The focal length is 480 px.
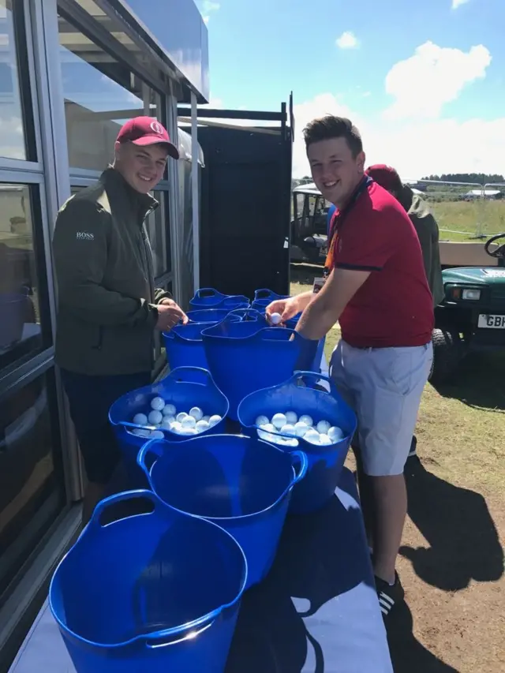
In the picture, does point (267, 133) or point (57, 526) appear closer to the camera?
point (57, 526)

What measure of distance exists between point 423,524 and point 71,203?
8.27 ft

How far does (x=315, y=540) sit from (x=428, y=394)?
3.81m

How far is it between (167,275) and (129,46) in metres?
1.75

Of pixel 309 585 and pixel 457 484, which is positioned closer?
pixel 309 585

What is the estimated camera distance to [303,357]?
1993 mm

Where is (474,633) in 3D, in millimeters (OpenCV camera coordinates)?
(976, 1307, 2119)

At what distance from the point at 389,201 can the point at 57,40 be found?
148cm

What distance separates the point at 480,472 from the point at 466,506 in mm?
478

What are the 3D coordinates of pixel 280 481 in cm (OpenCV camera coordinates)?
(7, 36, 120)

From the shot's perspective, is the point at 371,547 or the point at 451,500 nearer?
the point at 371,547

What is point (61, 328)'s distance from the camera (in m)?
1.80

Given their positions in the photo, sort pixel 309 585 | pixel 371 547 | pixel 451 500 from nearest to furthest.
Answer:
pixel 309 585, pixel 371 547, pixel 451 500

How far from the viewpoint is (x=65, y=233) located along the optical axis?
160 cm

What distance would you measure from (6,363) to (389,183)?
234 centimetres

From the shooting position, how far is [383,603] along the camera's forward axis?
6.13 feet

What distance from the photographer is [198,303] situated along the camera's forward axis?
117 inches

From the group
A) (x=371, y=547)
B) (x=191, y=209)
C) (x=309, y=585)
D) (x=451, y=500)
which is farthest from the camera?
(x=191, y=209)

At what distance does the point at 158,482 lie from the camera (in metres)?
1.14

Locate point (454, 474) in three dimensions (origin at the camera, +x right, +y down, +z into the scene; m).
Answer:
(1.39, 0.95, 3.32)

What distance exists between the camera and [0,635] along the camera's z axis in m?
1.69

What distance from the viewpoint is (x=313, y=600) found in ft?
3.52

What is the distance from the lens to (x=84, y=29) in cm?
240
